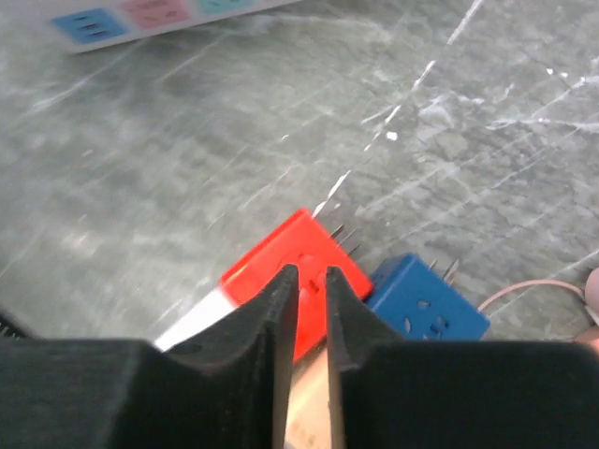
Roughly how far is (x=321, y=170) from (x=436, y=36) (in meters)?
0.125

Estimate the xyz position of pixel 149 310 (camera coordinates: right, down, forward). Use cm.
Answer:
(-10.0, 5.7, 27.9)

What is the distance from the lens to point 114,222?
283 mm

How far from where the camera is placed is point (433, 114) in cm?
27.5

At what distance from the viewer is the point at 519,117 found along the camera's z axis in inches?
10.72

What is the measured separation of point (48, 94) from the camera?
0.289 m

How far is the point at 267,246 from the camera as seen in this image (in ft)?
0.703

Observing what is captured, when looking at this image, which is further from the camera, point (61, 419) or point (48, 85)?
point (48, 85)

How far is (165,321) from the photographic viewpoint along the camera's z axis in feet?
0.914

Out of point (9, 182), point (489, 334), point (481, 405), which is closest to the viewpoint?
point (481, 405)

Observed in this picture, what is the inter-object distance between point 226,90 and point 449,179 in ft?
0.542

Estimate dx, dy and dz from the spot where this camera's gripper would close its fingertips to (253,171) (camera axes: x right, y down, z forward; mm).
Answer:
(-35, -54, 130)

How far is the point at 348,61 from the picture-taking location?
0.918 feet

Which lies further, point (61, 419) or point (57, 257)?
point (57, 257)

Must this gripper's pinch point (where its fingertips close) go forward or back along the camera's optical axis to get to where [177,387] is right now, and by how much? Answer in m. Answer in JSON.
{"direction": "back", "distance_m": 0.107}

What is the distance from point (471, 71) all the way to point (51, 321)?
13.17 inches

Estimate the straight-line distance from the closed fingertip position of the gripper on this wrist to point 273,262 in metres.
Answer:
0.067

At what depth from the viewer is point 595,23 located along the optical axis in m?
0.272

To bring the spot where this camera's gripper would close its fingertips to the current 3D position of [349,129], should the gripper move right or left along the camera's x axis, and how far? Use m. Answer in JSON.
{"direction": "right", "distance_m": 0.030}

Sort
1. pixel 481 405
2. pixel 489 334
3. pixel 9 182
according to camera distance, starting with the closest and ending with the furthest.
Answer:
pixel 481 405
pixel 489 334
pixel 9 182

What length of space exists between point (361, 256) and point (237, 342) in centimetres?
20.3

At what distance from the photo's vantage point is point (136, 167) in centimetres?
28.4

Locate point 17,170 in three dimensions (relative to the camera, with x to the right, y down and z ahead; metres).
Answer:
(-0.192, -0.037, 0.288)

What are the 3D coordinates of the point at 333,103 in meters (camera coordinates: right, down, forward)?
(0.024, -0.084, 0.279)

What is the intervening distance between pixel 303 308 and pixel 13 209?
0.712ft

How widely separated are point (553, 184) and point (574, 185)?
15 millimetres

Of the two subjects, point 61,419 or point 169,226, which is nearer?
point 61,419
